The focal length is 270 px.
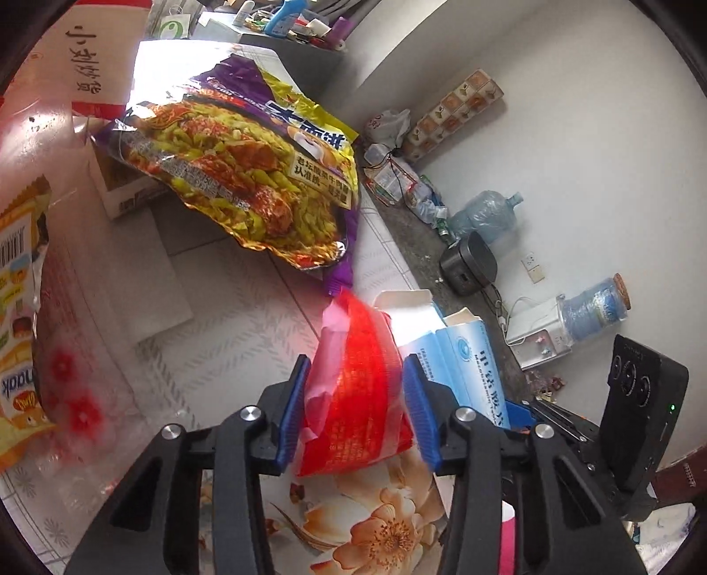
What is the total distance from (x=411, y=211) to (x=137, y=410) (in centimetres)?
137.1

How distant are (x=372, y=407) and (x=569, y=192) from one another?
5.302 feet

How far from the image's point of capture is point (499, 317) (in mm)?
1450

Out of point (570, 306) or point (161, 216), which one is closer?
point (161, 216)

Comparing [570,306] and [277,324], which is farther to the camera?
[570,306]

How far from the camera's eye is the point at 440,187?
60.38 inches

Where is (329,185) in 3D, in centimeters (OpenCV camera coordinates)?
(-1.7, -7.8, 17.8)

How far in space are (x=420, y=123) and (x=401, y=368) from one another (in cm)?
155.5

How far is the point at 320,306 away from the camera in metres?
0.16

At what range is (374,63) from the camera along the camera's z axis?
0.87 m

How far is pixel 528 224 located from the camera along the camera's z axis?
1.28m

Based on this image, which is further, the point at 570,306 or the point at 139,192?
the point at 570,306

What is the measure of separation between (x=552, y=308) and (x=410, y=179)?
3.505ft

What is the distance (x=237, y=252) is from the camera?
13.8 centimetres

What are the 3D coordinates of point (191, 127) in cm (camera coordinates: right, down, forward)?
(-8.6, -9.0, 10.4)

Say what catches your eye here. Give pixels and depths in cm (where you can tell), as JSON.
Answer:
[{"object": "yellow snack packet", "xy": [17, 310]}, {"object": "flowered table", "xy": [229, 345], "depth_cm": 11.6}, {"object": "red snack packet", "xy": [358, 398], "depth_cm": 10.1}]

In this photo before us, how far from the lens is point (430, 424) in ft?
0.25

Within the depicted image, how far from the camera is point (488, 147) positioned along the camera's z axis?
123.9 centimetres
